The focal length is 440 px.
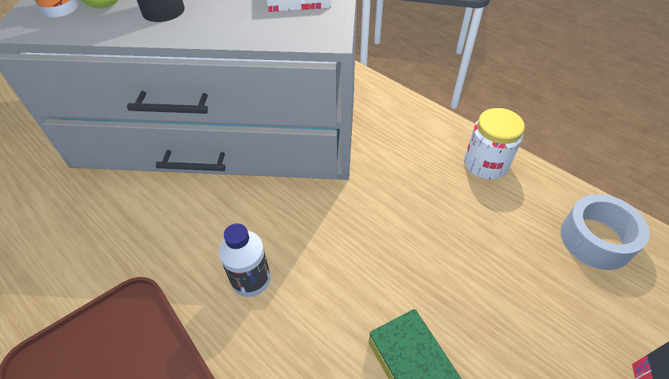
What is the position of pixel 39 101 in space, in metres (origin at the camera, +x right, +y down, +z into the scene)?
(-0.435, -0.129, 0.654)

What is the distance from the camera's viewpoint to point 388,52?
80.58 inches

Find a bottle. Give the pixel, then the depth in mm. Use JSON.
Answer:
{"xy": [244, 260], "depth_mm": 566}

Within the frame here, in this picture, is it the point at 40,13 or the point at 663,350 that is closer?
the point at 663,350

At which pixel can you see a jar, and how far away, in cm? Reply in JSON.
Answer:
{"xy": [494, 143], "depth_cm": 69.9}

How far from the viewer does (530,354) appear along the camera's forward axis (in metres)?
0.579

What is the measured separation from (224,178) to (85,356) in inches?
13.14

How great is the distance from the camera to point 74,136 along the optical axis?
70.9cm

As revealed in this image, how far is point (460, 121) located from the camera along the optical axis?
0.854m

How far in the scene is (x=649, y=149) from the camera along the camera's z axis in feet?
5.412

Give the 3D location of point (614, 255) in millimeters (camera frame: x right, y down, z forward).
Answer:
(393, 92, 623)

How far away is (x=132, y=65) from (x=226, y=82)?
0.124 metres

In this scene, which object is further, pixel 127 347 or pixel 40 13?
pixel 40 13

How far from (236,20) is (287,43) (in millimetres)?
94

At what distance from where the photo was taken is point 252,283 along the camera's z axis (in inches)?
23.76

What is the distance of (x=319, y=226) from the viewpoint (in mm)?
708

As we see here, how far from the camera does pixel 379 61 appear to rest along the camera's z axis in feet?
6.582

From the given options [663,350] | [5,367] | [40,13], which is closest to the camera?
[663,350]

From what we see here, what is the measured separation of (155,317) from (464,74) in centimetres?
142.6
